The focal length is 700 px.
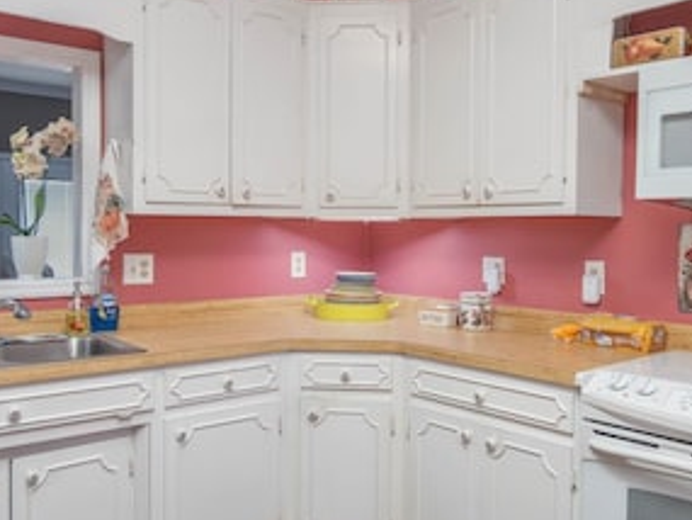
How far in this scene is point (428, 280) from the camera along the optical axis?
3397mm

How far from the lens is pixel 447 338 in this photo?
2.67 metres

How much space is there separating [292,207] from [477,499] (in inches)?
55.3

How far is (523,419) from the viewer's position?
220cm

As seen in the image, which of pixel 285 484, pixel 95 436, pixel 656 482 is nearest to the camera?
pixel 656 482

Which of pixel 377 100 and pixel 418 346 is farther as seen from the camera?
pixel 377 100

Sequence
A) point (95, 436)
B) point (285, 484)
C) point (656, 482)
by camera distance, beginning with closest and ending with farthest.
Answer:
point (656, 482)
point (95, 436)
point (285, 484)

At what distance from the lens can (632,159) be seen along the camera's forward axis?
2527 millimetres

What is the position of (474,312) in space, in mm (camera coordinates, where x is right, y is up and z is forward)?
(538, -216, 2923)

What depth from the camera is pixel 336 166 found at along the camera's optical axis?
3060 mm

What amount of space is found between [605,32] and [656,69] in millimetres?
303

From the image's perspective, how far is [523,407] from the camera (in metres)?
2.20

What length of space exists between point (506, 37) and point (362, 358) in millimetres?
1310

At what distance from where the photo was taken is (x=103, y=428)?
2.25 m

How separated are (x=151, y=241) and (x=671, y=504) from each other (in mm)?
2131

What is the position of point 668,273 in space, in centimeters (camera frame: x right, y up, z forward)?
(113, -5, 243)

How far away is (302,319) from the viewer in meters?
3.17

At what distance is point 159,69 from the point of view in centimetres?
267

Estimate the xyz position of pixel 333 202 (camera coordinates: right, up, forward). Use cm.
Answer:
(-5, 25, 307)

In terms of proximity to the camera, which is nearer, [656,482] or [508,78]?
[656,482]

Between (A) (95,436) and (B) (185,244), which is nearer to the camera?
(A) (95,436)

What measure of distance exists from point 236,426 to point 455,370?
81 cm

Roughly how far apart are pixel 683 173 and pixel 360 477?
1.55 meters
